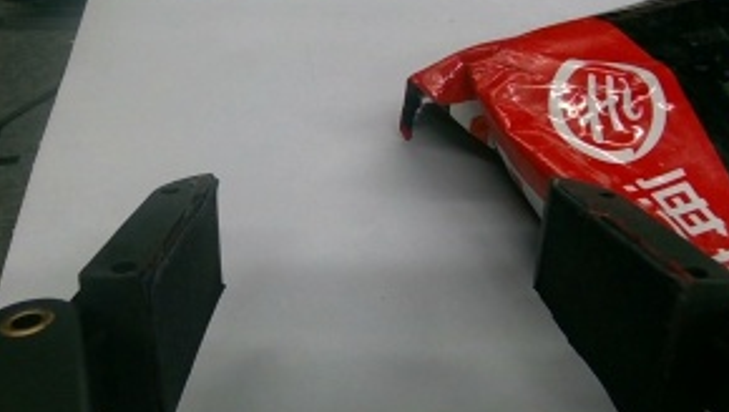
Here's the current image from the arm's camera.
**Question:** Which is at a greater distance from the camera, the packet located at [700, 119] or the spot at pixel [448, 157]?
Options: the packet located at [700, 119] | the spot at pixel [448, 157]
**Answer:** the spot at pixel [448, 157]

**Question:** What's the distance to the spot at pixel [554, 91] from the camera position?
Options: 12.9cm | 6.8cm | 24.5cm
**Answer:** 12.9cm

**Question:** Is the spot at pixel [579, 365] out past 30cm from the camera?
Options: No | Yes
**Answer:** No

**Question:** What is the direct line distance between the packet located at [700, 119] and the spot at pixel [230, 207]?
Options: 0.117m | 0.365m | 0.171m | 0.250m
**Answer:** 0.117m

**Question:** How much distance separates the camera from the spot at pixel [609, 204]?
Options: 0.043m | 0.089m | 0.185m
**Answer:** 0.089m

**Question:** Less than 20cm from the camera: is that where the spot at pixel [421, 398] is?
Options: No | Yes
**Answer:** Yes

